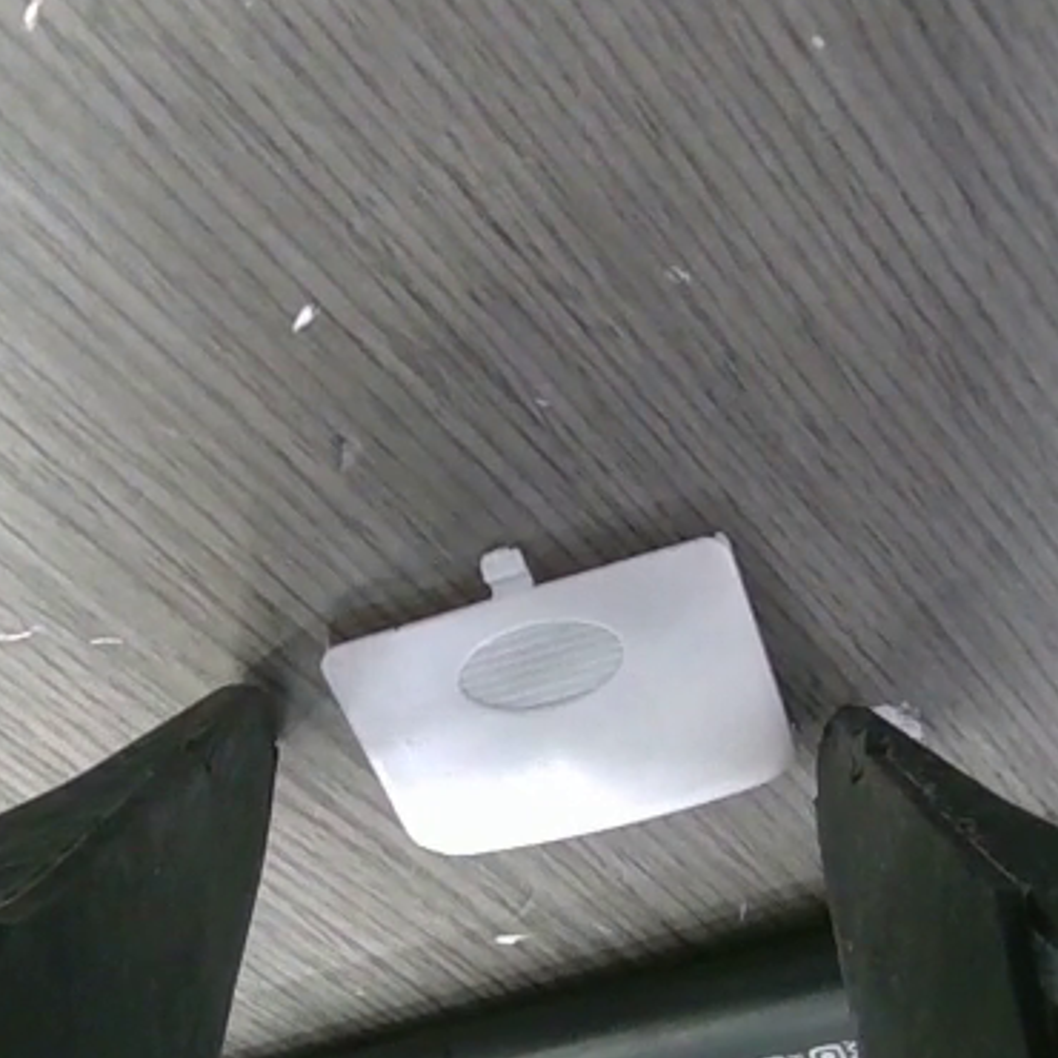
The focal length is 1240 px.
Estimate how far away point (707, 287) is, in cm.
11.9
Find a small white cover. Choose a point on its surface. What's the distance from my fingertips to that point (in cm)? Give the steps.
Where the fingertips would meet: at (536, 722), depth ≈ 14.9 cm
Small white cover: at (601, 704), depth ≈ 14.5 cm
Forward = object depth − fingertip depth = 14.5 − 14.9 = -0.4 cm
Right of the fingertips ≈ 0.8 cm
Down from the fingertips ≈ -0.3 cm
Straight-line distance = √(forward² + right² + down²) = √((-0.4)² + 0.8² + (-0.3)²) = 0.9 cm
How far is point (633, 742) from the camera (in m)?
0.147
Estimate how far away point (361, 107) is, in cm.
11.0
